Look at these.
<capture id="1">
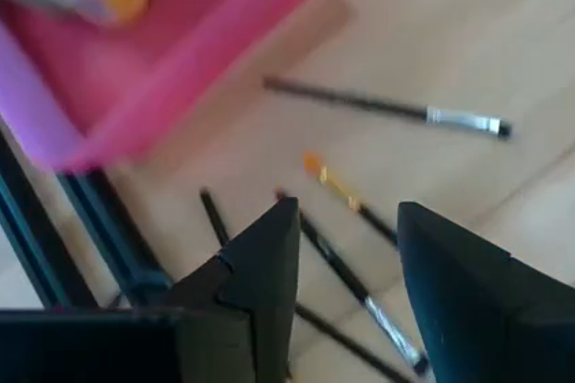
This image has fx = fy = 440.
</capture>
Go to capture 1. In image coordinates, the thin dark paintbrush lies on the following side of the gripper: right.
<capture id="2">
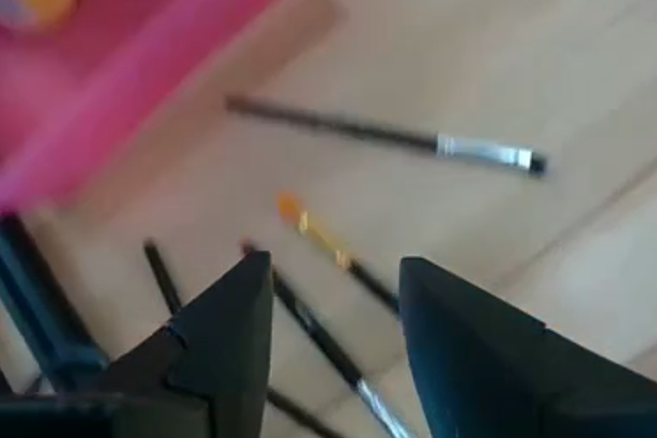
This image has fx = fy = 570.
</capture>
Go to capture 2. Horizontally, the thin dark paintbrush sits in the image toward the right.
